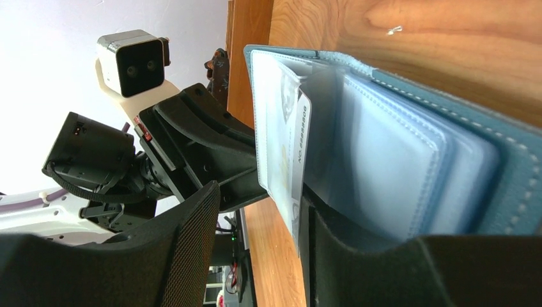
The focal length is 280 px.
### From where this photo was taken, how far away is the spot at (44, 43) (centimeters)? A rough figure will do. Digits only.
61

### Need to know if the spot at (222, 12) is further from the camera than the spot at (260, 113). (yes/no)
yes

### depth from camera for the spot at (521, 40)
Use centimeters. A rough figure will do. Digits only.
6

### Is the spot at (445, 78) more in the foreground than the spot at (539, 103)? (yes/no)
no

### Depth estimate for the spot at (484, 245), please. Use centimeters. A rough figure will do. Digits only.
3

